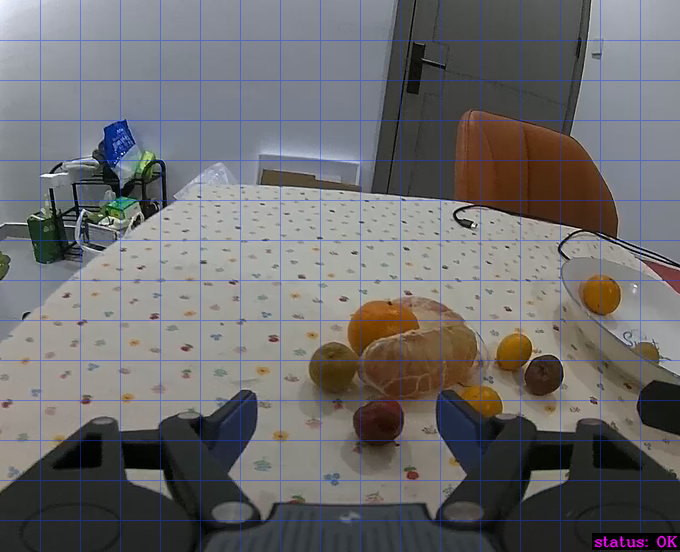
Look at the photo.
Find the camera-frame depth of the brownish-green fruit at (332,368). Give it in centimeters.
20.7
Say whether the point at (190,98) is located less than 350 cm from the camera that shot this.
Yes
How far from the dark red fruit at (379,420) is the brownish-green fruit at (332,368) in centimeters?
4.2
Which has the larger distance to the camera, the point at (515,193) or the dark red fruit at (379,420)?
point at (515,193)
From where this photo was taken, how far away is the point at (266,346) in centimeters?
24.6
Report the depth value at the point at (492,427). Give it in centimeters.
9.9
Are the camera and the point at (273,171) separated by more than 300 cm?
No
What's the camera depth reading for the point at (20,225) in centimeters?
189.6
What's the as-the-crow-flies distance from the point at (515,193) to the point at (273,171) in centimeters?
123.5
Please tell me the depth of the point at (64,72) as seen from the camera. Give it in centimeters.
149.9
